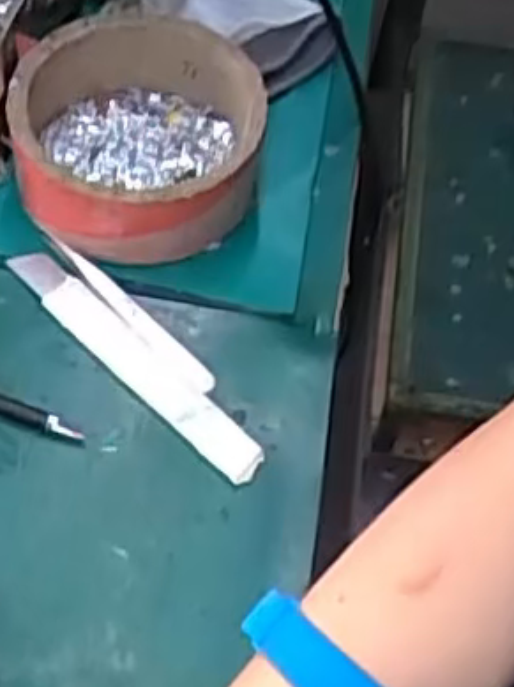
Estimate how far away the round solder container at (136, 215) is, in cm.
54.7
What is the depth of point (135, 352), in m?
0.513
